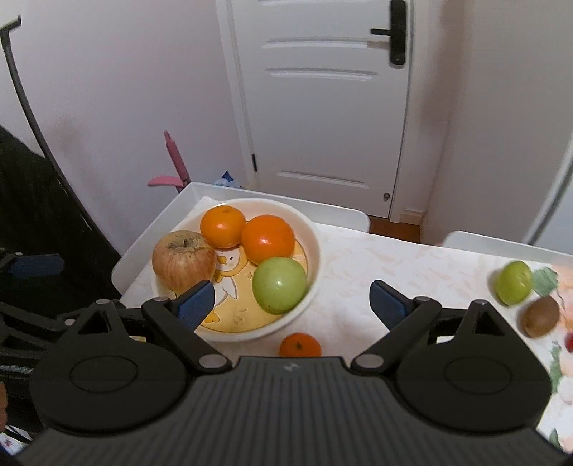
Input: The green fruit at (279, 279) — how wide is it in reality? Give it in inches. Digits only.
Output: 2.0
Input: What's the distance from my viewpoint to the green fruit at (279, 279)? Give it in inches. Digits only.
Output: 9.5
